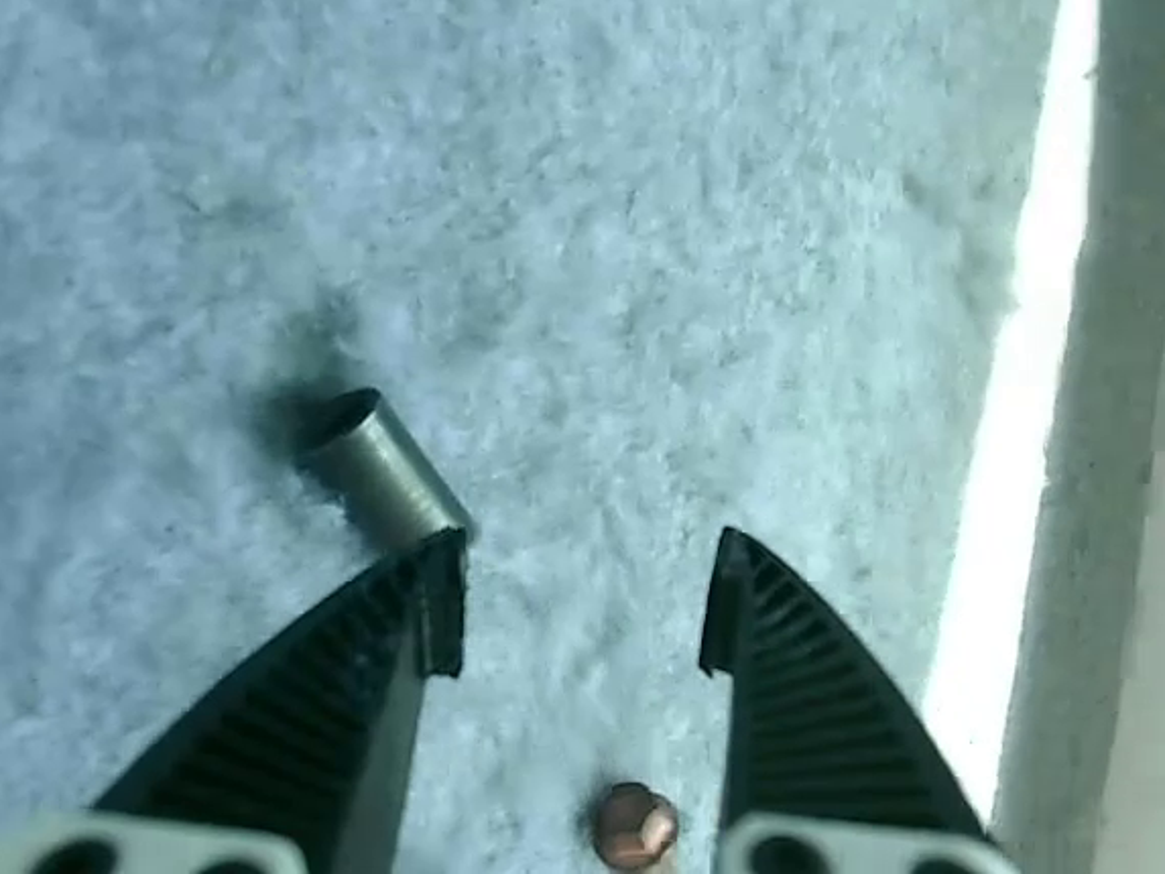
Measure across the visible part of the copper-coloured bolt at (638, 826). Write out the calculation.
Real size ~ 1.9 cm
Edges: (592, 826), (678, 826)
Size in pixels = 678 - 592 = 86 px
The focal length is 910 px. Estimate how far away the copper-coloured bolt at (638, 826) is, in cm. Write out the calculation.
Distance = focal length * real size / size in pixels = 910 * 1.9 / 86 = 20.1 cm
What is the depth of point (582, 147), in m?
0.202
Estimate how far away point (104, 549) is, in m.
0.145
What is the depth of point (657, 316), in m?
0.219
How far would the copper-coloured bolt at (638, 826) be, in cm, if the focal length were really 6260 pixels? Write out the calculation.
Distance = focal length * real size / size in pixels = 6260 * 1.9 / 86 = 138.3 cm
